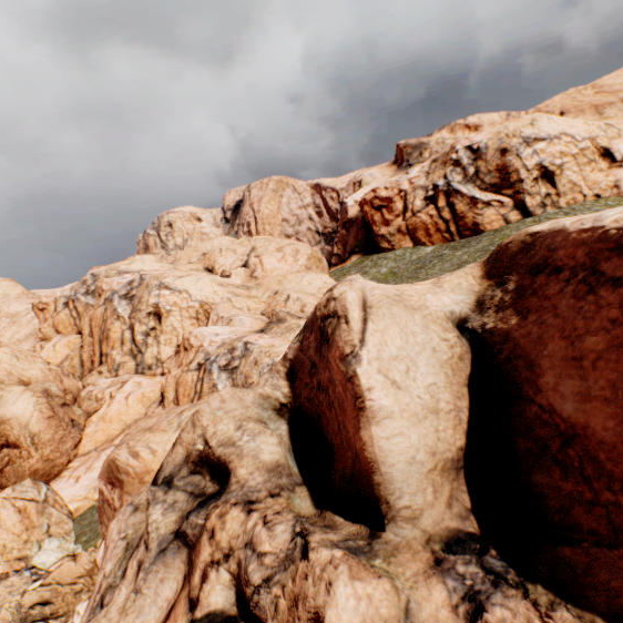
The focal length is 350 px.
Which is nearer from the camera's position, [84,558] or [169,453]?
[169,453]

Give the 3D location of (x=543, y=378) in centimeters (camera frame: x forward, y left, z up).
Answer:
(343, -218, -63)

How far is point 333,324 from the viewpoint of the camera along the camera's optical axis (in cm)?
434

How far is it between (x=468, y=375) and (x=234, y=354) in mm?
23878

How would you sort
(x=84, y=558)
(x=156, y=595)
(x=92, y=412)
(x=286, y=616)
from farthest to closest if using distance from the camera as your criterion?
(x=92, y=412), (x=84, y=558), (x=156, y=595), (x=286, y=616)

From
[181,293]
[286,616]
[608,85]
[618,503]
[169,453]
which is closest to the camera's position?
[618,503]

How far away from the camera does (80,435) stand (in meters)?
29.2

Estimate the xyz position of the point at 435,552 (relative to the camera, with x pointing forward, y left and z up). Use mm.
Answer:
(3273, -1099, -2149)

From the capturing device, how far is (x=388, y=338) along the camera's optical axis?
4095mm

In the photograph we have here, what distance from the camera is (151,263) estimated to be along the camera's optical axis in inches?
2400

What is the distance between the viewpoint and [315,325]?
4.85 meters

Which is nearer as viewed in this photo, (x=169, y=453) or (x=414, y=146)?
(x=169, y=453)

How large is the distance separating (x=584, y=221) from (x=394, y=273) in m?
49.3

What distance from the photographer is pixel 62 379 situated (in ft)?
111

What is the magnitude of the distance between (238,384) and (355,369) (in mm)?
22683

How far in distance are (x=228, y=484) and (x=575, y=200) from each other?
60053mm

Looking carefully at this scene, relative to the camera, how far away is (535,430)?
11.3ft

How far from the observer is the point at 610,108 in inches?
2177

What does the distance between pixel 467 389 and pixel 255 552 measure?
9.29 feet

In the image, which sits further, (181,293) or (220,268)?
(220,268)

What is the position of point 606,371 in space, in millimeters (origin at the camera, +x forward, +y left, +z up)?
(2677, -2149, -437)

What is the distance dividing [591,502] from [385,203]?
62309 millimetres

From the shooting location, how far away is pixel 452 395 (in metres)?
4.04
